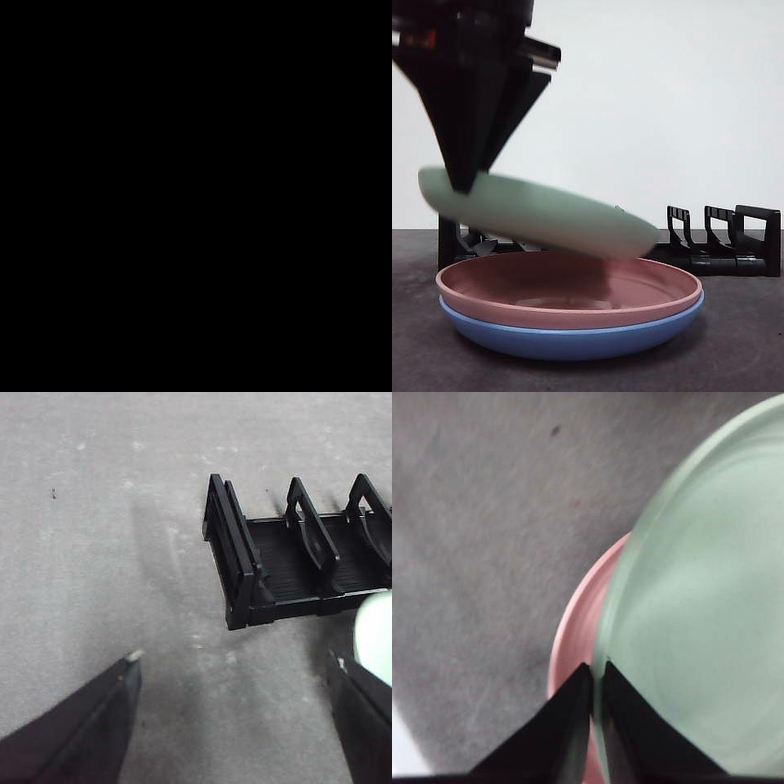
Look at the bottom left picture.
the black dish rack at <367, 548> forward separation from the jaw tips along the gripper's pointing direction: 12.0 inches
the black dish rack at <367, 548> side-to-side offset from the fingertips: right 5.3 inches
